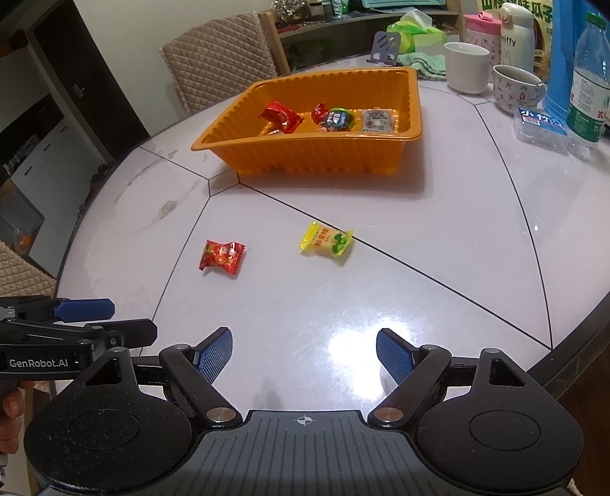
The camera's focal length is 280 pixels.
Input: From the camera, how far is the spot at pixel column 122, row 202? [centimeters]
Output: ~44.7cm
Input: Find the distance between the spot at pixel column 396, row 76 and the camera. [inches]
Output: ~13.5in
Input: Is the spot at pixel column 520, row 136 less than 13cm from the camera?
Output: nope
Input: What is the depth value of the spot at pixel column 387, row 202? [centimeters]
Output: ~28.5cm
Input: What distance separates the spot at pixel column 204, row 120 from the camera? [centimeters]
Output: ~54.9cm
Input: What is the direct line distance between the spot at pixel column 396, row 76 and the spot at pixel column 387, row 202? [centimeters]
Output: ~22.9cm
